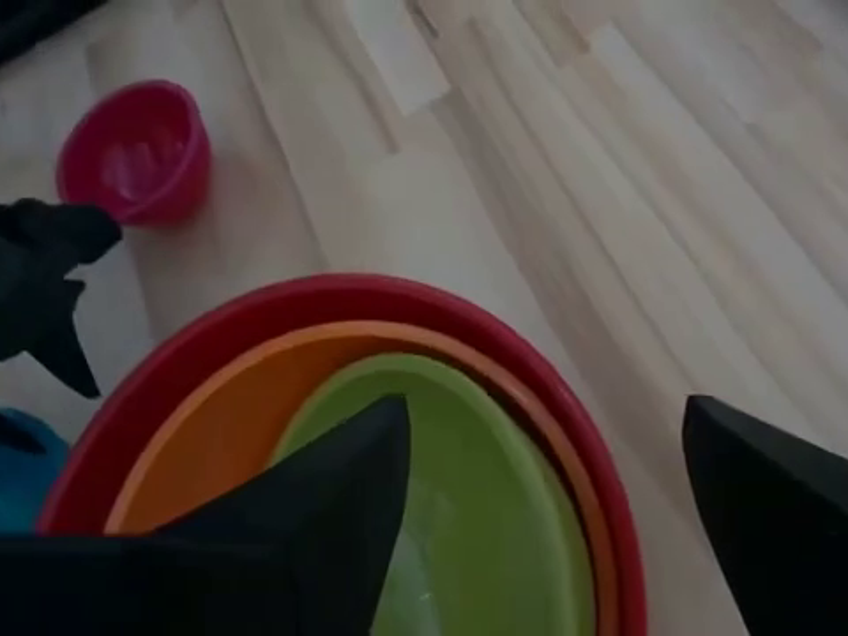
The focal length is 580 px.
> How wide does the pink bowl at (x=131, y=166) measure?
108 millimeters
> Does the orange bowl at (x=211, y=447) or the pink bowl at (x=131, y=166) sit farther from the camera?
the pink bowl
